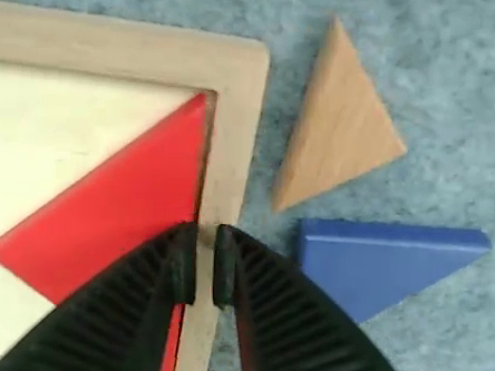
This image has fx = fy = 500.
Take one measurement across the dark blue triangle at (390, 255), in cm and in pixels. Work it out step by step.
Real size ≈ 2.3 cm
Edge pixels: (387, 306), (392, 223)
Apparent size = sqrt((392 - 387)^2 + (306 - 223)^2) = 83 px
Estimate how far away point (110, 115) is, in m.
0.111
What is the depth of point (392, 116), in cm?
11.6
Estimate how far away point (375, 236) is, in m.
0.124
